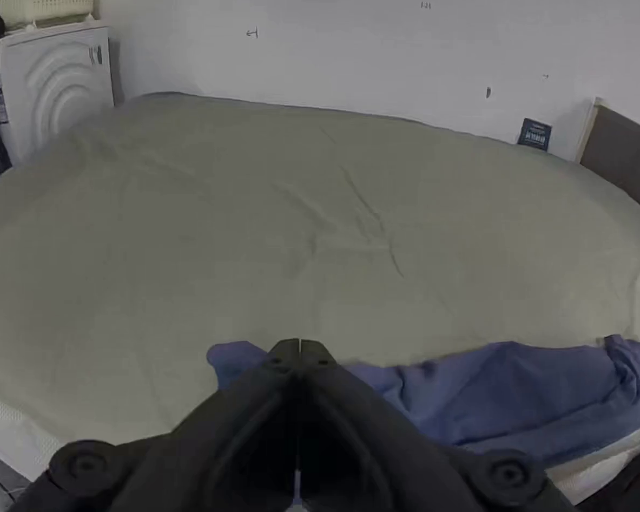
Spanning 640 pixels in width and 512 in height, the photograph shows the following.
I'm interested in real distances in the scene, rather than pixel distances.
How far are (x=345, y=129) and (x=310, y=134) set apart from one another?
0.468ft

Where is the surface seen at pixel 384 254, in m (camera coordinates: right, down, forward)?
(0.091, -0.001, 0.425)

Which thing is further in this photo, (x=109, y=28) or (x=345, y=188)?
(x=109, y=28)

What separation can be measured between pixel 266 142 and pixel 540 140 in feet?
4.169

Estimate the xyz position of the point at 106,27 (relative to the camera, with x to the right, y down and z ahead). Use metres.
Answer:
(-0.828, -0.858, 0.762)

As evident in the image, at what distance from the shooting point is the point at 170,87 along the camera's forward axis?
105.9 centimetres

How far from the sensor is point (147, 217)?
416mm

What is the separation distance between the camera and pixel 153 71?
1.007m

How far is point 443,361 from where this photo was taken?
28.7 centimetres

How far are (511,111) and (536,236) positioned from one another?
879 mm

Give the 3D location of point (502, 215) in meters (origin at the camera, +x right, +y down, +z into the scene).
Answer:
(0.382, -0.073, 0.567)

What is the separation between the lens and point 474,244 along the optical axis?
473mm

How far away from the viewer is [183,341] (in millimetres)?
282

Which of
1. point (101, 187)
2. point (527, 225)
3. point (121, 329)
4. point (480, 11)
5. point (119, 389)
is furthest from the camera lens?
point (480, 11)

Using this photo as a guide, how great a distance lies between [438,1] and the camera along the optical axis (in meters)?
0.812

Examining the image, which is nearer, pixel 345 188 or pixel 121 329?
pixel 121 329

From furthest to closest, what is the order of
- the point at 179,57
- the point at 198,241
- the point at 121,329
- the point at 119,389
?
the point at 179,57 > the point at 198,241 > the point at 121,329 > the point at 119,389

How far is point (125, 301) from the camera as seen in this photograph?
30.1 cm

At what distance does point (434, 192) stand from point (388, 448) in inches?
23.65

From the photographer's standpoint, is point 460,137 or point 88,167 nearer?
point 88,167

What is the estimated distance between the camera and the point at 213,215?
442 mm

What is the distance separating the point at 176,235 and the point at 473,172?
0.712 meters

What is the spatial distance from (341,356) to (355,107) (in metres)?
1.059
